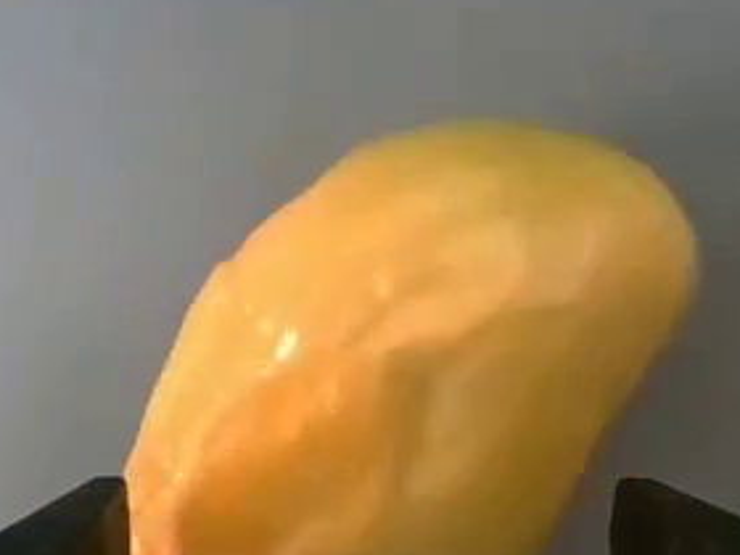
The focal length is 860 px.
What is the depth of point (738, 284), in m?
0.124
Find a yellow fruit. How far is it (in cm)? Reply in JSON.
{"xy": [397, 453], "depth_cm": 9.9}
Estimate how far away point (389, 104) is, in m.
0.139
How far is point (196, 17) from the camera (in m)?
0.148
